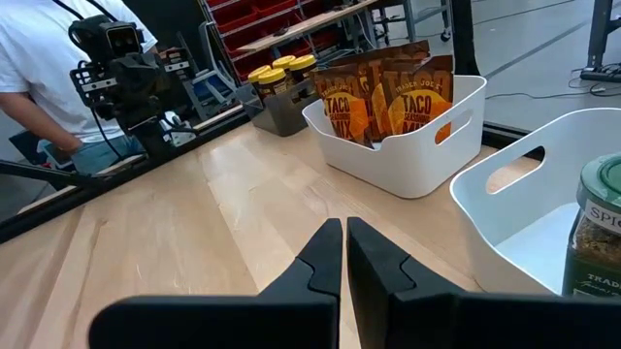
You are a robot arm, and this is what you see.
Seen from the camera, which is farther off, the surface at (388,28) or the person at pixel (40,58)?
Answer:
the surface at (388,28)
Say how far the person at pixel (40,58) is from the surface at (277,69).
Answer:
775 mm
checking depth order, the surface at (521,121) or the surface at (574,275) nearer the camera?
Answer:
the surface at (574,275)
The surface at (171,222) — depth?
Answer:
454 mm
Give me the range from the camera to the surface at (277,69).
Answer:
576 mm
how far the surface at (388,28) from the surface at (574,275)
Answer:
4541 mm
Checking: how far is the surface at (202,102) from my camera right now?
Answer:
3232 mm
